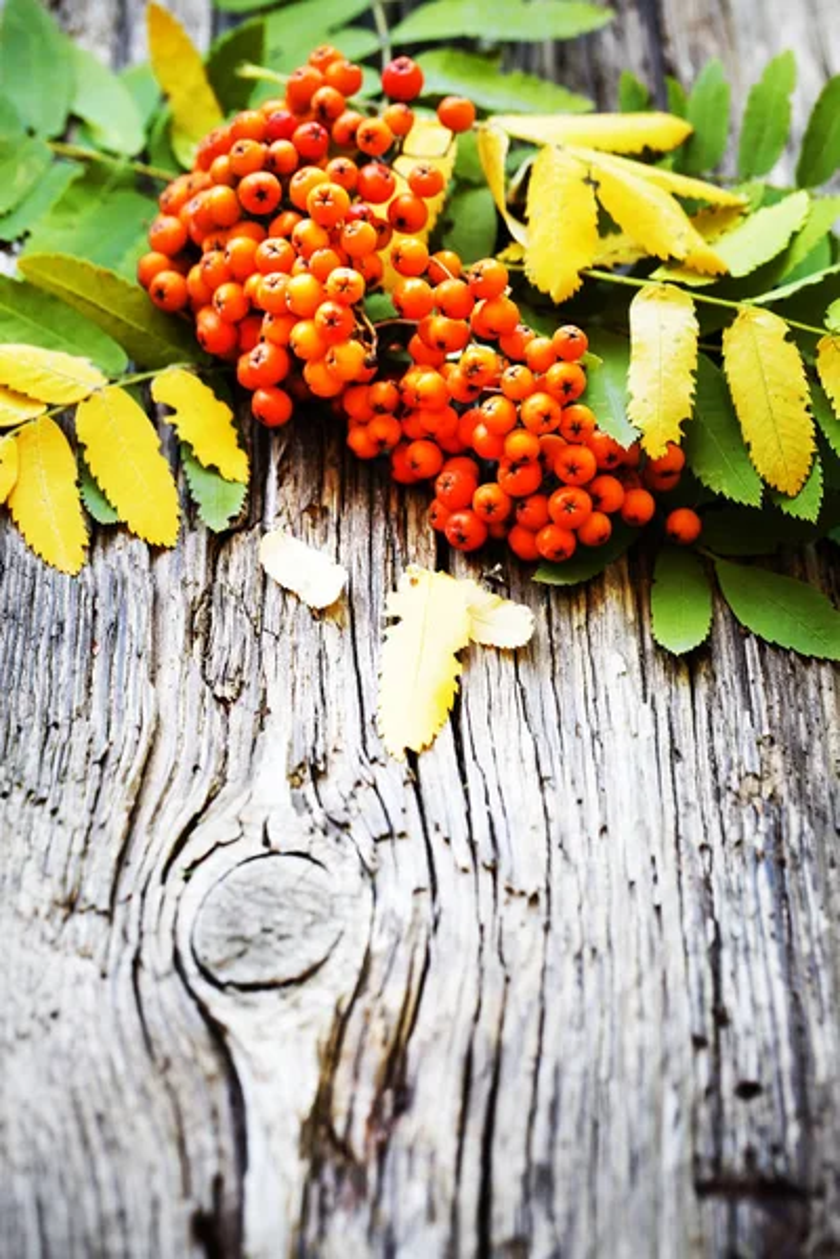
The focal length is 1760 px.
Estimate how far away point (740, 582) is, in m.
0.379
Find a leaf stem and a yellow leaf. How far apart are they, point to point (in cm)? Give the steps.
Leaf stem: at (696, 296), depth ≈ 37.2 cm
Yellow leaf: at (599, 131), depth ≈ 39.5 cm
Gap in the image plane ≈ 4.5 cm
Depth gap = 39.5 − 37.2 = 2.3 cm
Straight-line distance = √(gap in the image plane² + depth gap²) = √(4.5² + 2.3²) = 5.1 cm
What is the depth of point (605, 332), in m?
0.390
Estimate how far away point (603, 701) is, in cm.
37.0
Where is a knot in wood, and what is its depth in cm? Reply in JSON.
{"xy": [267, 922], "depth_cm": 33.9}
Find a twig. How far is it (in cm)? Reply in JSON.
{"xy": [110, 160], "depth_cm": 42.5}
